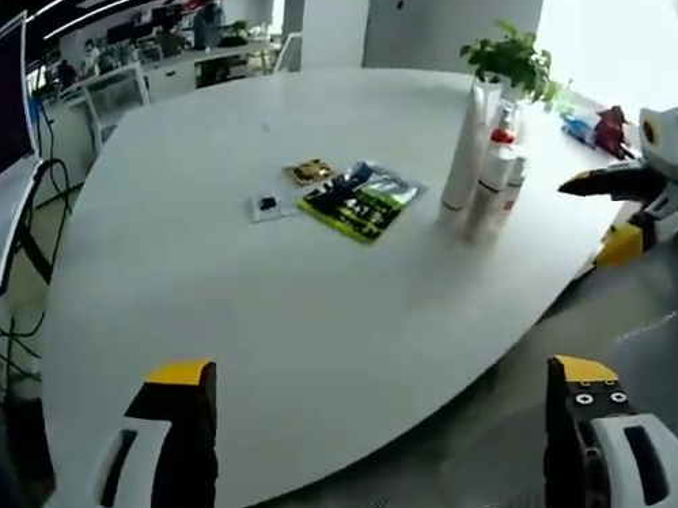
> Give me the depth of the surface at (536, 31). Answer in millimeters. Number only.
1447
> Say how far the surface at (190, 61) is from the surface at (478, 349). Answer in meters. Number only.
2.527
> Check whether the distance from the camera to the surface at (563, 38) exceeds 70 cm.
Yes
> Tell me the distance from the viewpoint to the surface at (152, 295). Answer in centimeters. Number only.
26.8
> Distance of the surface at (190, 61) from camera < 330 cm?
Yes
